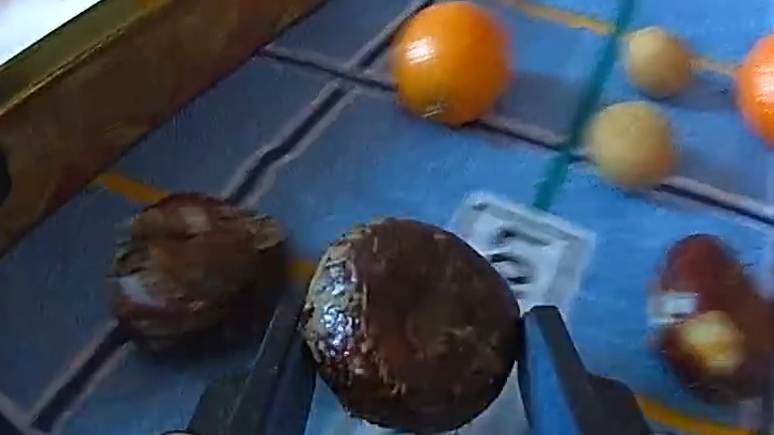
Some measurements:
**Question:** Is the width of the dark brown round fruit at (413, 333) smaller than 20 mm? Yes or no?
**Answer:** no

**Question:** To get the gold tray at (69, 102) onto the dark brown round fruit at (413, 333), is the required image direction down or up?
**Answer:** down

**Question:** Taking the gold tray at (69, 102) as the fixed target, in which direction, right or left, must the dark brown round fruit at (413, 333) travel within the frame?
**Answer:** left

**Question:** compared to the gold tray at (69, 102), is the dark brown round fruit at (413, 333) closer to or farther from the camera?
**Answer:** closer

